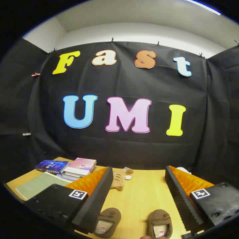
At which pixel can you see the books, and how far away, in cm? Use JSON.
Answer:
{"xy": [68, 166], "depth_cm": 58.2}

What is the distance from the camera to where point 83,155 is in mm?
902

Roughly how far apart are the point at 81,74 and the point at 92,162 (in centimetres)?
83.4

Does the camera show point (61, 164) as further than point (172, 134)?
No

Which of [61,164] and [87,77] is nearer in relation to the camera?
[61,164]

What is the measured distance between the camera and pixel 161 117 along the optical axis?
2.709ft

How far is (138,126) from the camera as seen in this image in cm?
84.5

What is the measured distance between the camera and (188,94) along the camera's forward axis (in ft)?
2.603

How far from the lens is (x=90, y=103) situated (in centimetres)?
87.1

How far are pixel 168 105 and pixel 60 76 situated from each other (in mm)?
1081

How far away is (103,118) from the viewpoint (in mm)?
866

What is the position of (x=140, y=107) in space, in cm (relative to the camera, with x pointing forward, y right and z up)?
(83.5, 15.7, 11.3)

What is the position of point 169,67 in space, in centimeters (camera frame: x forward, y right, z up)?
(79.5, 42.0, 54.6)

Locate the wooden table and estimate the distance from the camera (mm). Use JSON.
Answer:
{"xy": [141, 196], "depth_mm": 426}

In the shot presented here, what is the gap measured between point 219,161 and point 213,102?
2.063 feet

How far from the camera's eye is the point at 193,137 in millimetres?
805

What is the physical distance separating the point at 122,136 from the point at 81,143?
0.375m

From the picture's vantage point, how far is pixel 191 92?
0.787 meters
